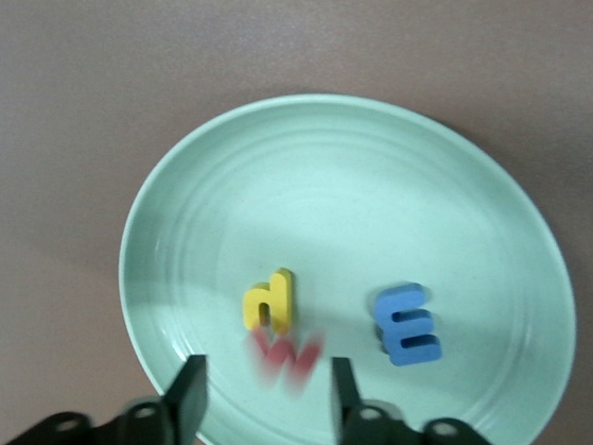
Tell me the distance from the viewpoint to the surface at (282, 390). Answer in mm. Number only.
218
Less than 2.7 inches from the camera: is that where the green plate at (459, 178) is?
no
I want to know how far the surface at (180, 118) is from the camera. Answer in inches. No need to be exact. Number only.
8
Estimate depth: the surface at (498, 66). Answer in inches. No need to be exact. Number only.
6
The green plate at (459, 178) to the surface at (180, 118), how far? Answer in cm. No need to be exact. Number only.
13
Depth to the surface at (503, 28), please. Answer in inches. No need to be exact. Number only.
6
